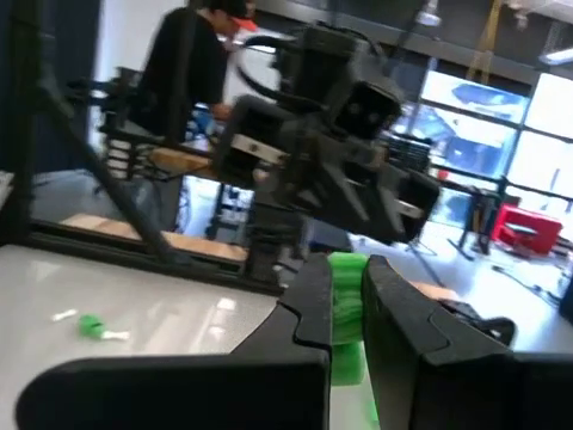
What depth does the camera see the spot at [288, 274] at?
0.612 metres

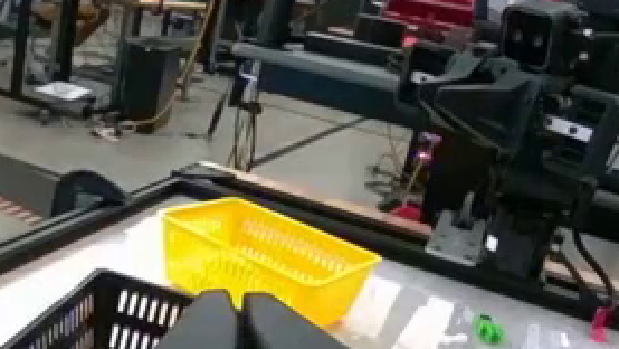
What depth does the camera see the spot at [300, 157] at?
4.399 metres

